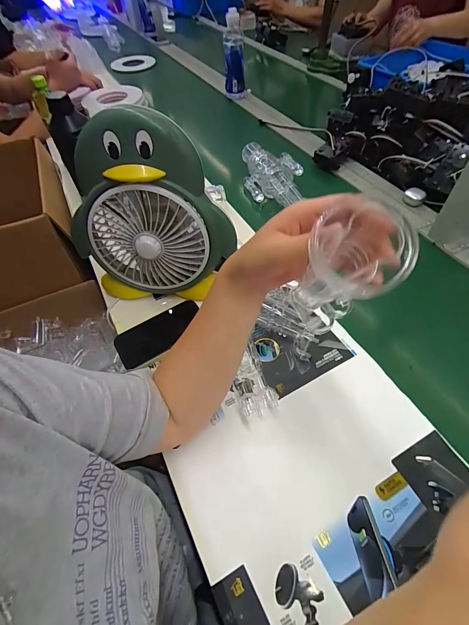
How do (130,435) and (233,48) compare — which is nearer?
(130,435)

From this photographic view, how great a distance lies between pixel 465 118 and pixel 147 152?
0.714 meters

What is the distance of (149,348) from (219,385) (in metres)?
0.187

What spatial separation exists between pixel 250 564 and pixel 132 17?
2721 mm

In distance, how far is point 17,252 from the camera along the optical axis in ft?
2.338

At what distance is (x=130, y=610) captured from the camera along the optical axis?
268 mm

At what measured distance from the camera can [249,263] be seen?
11.14 inches

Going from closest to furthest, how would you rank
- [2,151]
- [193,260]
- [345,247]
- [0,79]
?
[345,247]
[193,260]
[2,151]
[0,79]

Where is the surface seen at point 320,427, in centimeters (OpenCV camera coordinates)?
(11.9, 15.9, 44.0)

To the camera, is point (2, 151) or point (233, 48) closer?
point (2, 151)

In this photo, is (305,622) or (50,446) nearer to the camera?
(50,446)

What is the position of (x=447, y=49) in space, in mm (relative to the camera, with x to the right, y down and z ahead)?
(739, -914, 1100)

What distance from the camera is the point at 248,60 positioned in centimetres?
160.2

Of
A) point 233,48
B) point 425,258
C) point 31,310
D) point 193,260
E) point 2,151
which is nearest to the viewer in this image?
point 193,260

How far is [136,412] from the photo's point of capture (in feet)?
1.091

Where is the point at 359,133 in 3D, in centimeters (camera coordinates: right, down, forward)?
(32.3, -46.2, 81.9)

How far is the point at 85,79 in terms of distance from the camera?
114.3 cm

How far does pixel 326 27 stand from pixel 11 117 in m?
1.310

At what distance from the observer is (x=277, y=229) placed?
26.2cm

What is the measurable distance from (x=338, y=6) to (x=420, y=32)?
91.3 cm

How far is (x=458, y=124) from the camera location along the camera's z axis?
702mm

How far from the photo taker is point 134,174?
418 mm

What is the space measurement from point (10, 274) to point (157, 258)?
45.8cm
